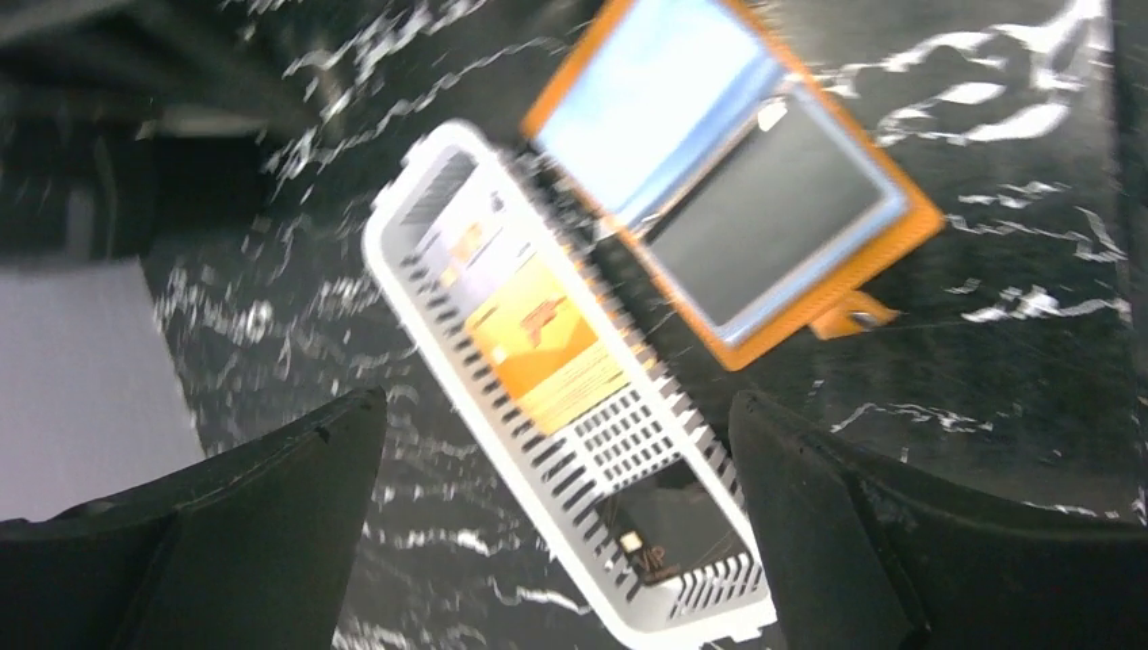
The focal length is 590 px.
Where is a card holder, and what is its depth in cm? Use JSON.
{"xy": [735, 176], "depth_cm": 24.0}
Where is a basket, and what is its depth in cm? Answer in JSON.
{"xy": [639, 432], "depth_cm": 30.6}
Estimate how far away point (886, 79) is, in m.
0.216
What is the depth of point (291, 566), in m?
0.099
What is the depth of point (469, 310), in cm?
33.3
